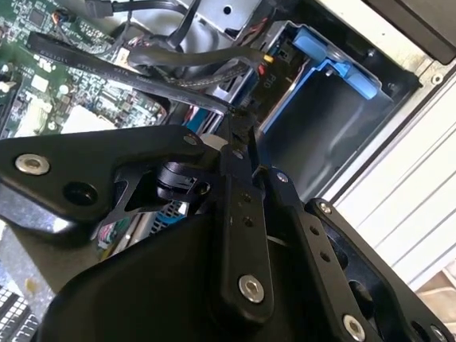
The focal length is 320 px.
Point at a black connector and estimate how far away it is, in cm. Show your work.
Position in the image: (99, 8)
Opposite edges: (86, 8), (112, 8)
Span in pixels = 112 - 86 = 26 px
Actual span ≈ 1.9 cm
Depth = focal length × actual span / span in pixels = 320 × 1.9 / 26 = 23.4 cm
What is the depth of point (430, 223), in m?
0.370
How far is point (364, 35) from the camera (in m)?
0.134
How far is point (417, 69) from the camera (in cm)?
14.0
